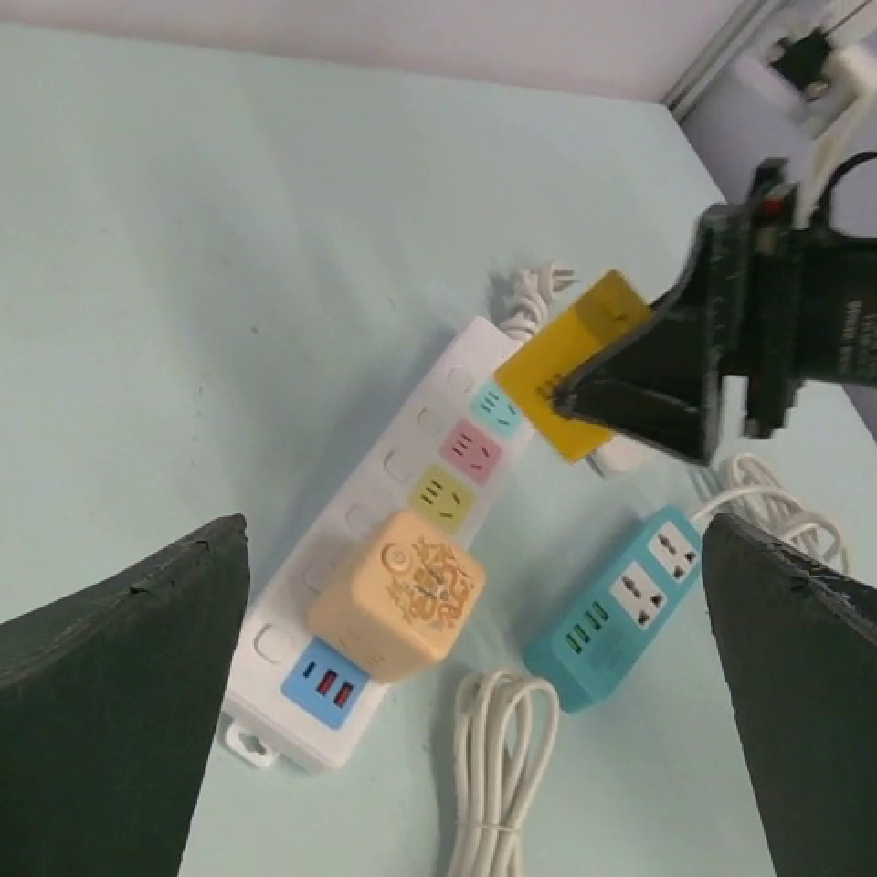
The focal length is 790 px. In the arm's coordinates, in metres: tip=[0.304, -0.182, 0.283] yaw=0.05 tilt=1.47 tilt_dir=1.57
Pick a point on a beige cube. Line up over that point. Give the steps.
Beige cube: at (393, 603)
Going straight down, the gripper lands at: (196, 780)
Offset right in the picture ≈ 0.056 m
Offset up in the picture ≈ 0.063 m
Picture right, in the arm's axes = (cos(yaw), sin(yaw)) = (cos(0.05), sin(0.05)) = (0.999, 0.050)
Picture up, in the arm's axes = (-sin(yaw), cos(yaw)) = (-0.050, 0.999)
Move = offset right · picture right + offset up · picture up = 0.056 · (0.999, 0.050) + 0.063 · (-0.050, 0.999) = (0.053, 0.066) m
Target = tip + move = (0.304, -0.182) + (0.053, 0.066) = (0.357, -0.116) m
Length of the move = √(0.053² + 0.066²) = 0.085 m
Lined up to begin with (within 0.02 m)? 0.085 ≥ 0.02, so no
